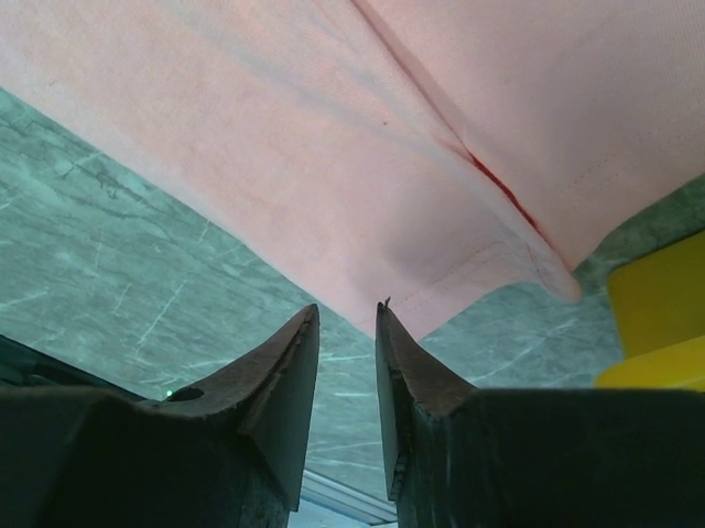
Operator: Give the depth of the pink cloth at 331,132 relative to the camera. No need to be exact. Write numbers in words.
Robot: fifteen centimetres
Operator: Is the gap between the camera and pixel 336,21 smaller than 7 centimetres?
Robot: no
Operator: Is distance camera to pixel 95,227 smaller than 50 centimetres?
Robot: yes
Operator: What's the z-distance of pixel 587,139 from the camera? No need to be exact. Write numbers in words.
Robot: fourteen centimetres
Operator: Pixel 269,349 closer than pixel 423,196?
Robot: yes
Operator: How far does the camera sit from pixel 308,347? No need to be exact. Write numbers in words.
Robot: twelve centimetres
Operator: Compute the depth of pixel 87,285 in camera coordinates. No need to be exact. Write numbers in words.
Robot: twenty-four centimetres
